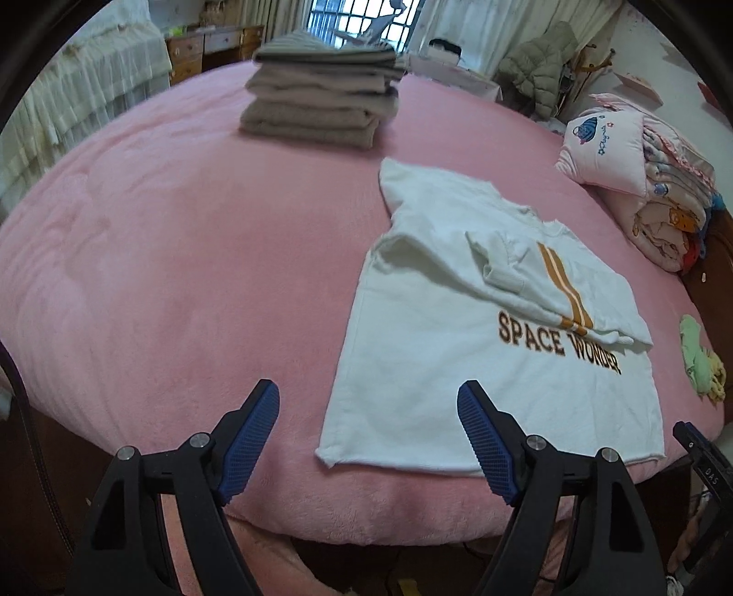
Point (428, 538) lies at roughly 154 mm from the camera.
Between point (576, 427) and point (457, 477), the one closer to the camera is point (457, 477).
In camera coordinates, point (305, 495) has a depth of 143 mm.
